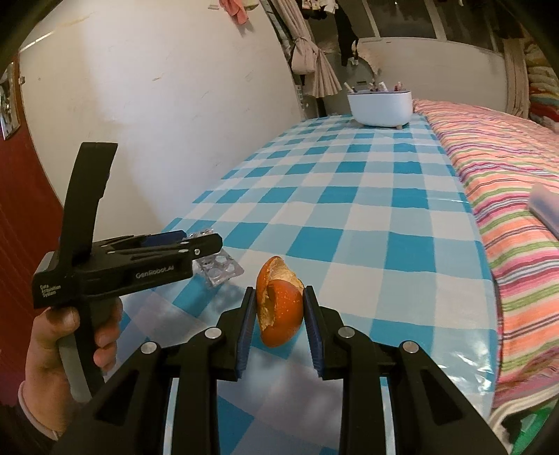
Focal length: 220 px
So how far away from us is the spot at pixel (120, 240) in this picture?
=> The estimated depth of the spot at pixel (120, 240) from the camera is 16.5 cm.
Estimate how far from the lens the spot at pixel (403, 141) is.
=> The camera is separated from the spot at pixel (403, 141) by 43.7 cm.
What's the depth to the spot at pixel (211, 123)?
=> Relative to the camera, the spot at pixel (211, 123) sits at a depth of 74.3 cm.
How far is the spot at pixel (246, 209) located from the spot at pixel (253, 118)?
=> A straight line from the spot at pixel (246, 209) to the spot at pixel (253, 118) would be 80.8 cm long.
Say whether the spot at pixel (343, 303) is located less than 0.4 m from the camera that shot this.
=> Yep
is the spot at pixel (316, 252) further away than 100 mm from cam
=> Yep
